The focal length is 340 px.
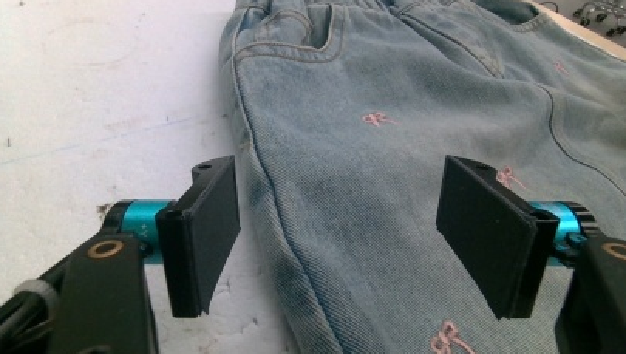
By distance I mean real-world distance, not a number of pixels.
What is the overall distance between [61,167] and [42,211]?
2.2cm

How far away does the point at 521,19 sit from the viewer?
0.315m

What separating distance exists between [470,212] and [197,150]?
0.405 ft

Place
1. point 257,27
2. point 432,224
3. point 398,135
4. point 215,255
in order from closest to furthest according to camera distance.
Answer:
point 215,255
point 432,224
point 398,135
point 257,27

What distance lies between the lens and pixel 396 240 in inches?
5.82

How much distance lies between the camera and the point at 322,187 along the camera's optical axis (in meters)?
0.143

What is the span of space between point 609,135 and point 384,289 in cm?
21.8

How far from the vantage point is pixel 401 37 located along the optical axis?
226mm

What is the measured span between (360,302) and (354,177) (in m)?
0.055

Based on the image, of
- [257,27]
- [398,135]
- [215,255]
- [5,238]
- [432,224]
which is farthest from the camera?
[257,27]

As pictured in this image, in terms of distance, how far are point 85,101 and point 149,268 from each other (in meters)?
0.111

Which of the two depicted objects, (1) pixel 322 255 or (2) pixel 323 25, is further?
(2) pixel 323 25

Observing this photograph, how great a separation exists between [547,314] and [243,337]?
0.408ft

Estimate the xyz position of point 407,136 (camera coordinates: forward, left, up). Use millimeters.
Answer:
(180, -50, 22)

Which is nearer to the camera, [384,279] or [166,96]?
[384,279]

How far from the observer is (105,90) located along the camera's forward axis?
0.578 feet

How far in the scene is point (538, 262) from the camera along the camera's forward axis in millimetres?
72

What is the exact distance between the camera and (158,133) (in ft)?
0.536

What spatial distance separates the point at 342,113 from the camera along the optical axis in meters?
0.179

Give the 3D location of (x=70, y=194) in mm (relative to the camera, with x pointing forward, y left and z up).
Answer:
(134, 98, -7)

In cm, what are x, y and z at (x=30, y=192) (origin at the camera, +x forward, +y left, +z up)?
(13.1, 11.2, -0.6)

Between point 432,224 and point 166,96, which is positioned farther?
point 166,96

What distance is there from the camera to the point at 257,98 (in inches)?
6.37
